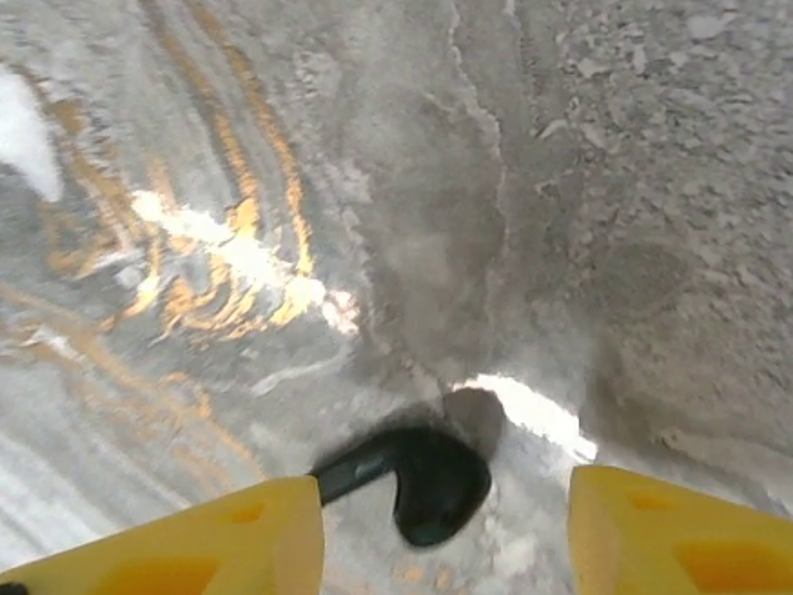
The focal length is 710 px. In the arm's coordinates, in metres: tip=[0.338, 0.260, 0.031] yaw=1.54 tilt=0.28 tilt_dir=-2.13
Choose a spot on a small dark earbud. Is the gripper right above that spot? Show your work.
Small dark earbud: pixel (443, 477)
Going straight down, the gripper lands at: (466, 442)
Offset right in the picture ~ -0.003 m
Offset up in the picture ~ -0.004 m
Picture right, in the arm's axes = (cos(yaw), sin(yaw)) = (cos(1.54), sin(1.54)) = (0.031, 1.000)
Picture up, in the arm's axes = (-sin(yaw), cos(yaw)) = (-1.000, 0.031)
Move = offset right * picture right + offset up * picture up = -0.003 * (0.031, 1.000) + (-0.004) * (-1.000, 0.031) = (0.004, -0.003) m
Goal = tip + move = (0.338, 0.260) + (0.004, -0.003) = (0.342, 0.257) m
Length of the move = sqrt(0.004**2 + (-0.003)**2) = 0.005 m
Lined up (within 0.02 m)? 0.005 < 0.02, so yes
